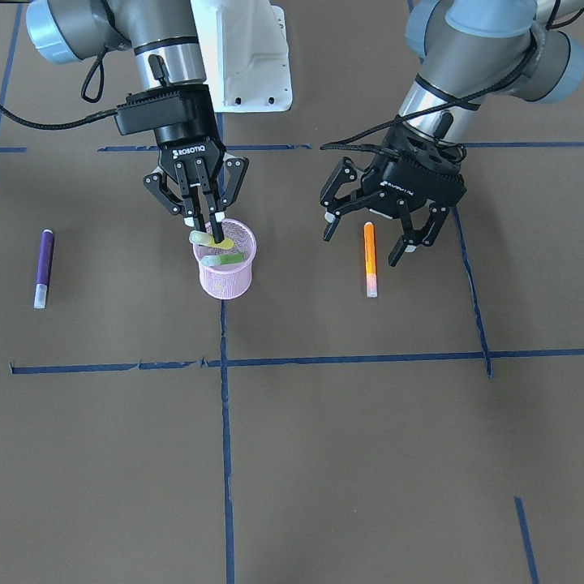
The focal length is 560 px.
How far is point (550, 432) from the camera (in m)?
0.812
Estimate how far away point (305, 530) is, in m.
0.745
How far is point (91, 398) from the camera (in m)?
0.808
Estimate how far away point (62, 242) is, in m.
0.903
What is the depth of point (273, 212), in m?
0.945
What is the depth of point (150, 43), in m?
0.606
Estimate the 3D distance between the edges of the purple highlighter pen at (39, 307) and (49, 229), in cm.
13.2
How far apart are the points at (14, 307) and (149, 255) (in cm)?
21.9
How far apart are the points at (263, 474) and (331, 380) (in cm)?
16.7
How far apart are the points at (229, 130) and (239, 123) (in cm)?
2.5
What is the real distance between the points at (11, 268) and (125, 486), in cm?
38.6
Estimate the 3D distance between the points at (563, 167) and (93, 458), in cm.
93.2
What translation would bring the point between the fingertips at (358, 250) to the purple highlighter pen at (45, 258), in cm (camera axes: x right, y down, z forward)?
-46.6, 0.0, 16.0
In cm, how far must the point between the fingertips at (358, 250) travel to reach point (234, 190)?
18.0
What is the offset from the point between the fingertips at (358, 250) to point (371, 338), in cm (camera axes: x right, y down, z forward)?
4.3, 12.4, 13.5
